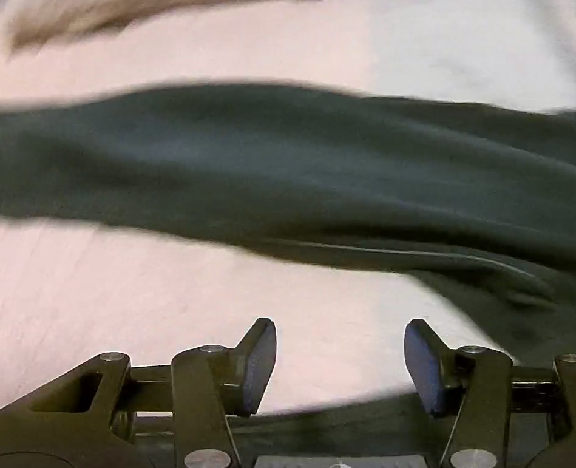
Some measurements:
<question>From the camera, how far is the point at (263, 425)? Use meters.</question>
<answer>I'd say 0.240 meters.</answer>
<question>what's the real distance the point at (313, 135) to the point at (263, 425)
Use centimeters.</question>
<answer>Just about 23.8 centimeters.</answer>
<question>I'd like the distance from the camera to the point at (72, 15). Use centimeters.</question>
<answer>Roughly 60.4 centimeters from the viewpoint.</answer>
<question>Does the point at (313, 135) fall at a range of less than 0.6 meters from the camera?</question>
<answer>Yes</answer>
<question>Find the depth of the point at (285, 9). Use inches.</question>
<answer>The point at (285, 9) sits about 21.5 inches away.</answer>
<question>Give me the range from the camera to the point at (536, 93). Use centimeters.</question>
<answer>Depth: 36.2 centimeters.</answer>
